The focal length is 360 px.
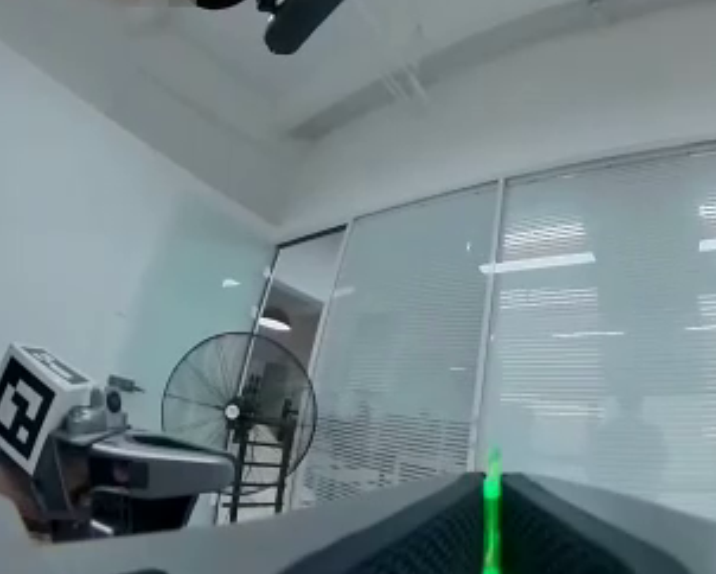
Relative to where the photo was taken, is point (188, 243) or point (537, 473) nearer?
point (537, 473)

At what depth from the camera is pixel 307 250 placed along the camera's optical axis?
283.7cm

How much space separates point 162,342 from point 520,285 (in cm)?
224.4

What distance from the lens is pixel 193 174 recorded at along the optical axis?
105.83 inches

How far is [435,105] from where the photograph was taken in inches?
90.55

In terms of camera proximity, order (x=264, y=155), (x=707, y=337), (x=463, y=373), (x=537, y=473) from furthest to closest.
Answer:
(x=264, y=155) > (x=463, y=373) > (x=537, y=473) > (x=707, y=337)

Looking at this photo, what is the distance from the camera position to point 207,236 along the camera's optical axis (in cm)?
270.1

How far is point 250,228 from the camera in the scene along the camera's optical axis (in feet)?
9.582

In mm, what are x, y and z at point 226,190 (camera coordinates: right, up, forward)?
(-1035, 728, 2862)

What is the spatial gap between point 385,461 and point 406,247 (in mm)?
1071

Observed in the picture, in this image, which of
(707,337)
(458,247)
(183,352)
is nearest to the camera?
(707,337)

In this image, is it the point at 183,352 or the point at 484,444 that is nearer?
the point at 484,444

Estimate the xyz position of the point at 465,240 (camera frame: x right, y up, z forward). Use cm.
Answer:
(50.0, 22.6, 164.6)

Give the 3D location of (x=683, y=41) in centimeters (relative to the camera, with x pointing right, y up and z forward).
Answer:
(155.2, 136.9, 114.1)

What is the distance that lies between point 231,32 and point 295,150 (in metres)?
1.130

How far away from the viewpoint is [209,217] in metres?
2.731

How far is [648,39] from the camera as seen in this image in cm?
130.4

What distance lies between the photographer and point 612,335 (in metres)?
1.023

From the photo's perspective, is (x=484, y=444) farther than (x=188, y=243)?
No

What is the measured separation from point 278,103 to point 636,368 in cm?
319.7

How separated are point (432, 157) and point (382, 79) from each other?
893 mm

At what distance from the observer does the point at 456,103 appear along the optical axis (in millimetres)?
2150

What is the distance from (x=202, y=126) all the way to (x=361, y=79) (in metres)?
1.269
